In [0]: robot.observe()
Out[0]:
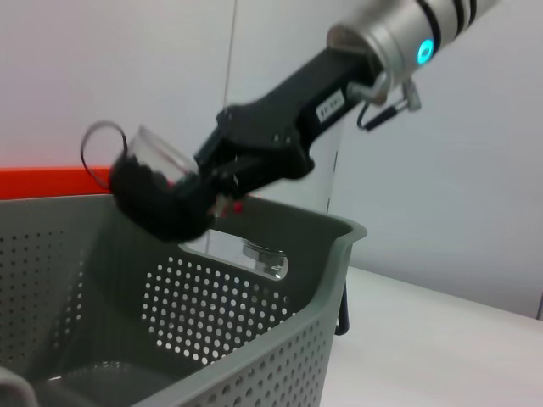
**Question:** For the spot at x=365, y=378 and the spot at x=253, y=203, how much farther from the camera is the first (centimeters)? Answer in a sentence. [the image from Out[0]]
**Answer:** With the spot at x=253, y=203 set to zero depth, the spot at x=365, y=378 sits at 12 centimeters.

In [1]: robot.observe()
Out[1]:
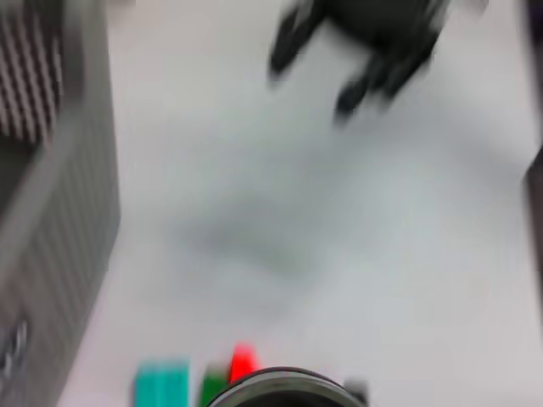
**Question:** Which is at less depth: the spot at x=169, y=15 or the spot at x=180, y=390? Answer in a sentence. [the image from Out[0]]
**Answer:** Weighing the spot at x=169, y=15 against the spot at x=180, y=390 for camera distance, the nearer is the spot at x=180, y=390.

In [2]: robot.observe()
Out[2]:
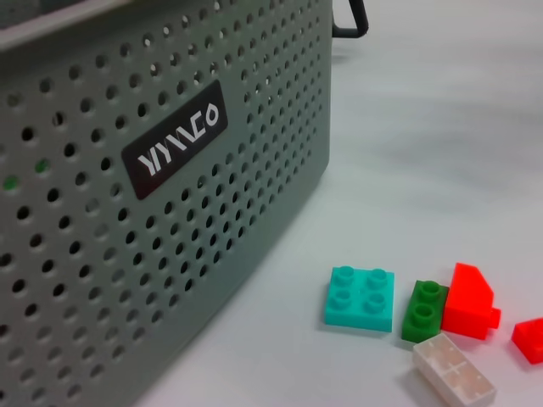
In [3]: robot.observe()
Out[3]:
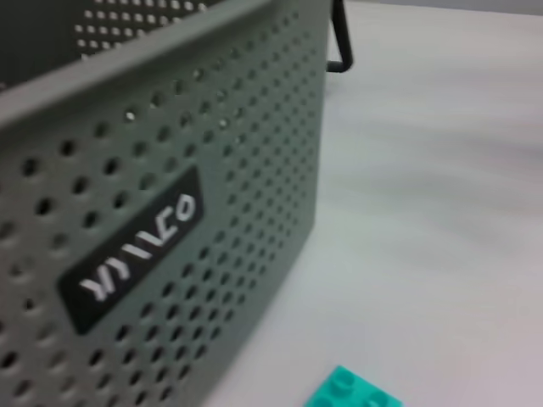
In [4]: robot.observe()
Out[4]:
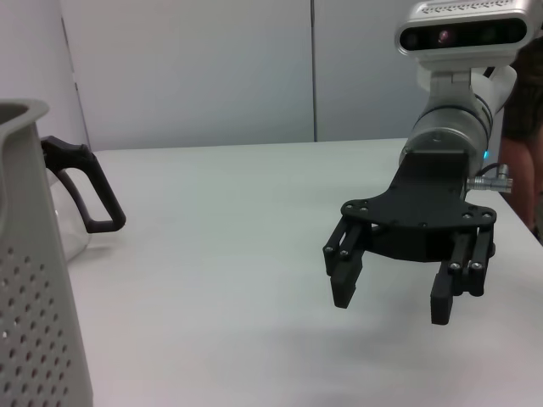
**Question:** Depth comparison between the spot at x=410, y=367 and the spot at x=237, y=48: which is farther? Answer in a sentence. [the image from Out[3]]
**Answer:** Of the spot at x=410, y=367 and the spot at x=237, y=48, the one with the larger depth is the spot at x=410, y=367.

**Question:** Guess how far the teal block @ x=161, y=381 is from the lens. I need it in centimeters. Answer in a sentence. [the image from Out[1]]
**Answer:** The teal block @ x=161, y=381 appears at a camera distance of 31 centimeters.

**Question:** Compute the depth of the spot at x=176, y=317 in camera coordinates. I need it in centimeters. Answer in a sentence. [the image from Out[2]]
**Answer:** The estimated depth of the spot at x=176, y=317 from the camera is 22 centimeters.

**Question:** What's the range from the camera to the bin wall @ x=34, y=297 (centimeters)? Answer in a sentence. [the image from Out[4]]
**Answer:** The distance from the camera to the bin wall @ x=34, y=297 comes out to 25 centimeters.

